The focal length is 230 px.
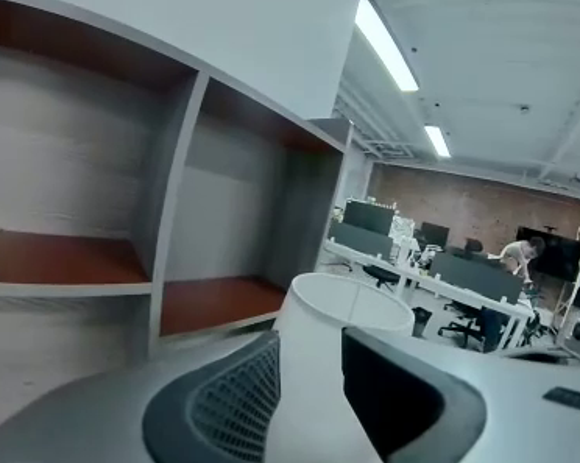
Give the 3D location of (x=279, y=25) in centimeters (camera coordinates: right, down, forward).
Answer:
(-2.5, -37.8, 34.5)

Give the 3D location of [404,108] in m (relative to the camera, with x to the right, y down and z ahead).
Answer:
(1.748, -1.894, 3.090)

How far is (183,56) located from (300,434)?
0.334 metres

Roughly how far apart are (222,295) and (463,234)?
5.248 m

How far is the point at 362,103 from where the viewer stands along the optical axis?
3.235 meters

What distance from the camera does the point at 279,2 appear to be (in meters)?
0.325

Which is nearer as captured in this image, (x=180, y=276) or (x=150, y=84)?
(x=150, y=84)

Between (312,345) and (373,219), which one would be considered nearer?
(312,345)

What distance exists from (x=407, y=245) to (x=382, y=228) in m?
0.345

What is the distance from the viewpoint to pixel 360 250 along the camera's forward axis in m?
2.603

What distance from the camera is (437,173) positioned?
4.410 meters

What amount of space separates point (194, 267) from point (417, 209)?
5.083 metres

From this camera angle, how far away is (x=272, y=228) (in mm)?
477

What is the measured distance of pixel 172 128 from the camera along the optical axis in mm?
213

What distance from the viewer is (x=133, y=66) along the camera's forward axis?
7.30 inches

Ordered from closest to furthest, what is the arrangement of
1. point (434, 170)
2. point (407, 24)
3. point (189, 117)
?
point (189, 117)
point (407, 24)
point (434, 170)

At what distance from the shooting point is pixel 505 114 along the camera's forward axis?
223.1cm

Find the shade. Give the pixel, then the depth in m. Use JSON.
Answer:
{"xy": [312, 393], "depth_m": 0.158}
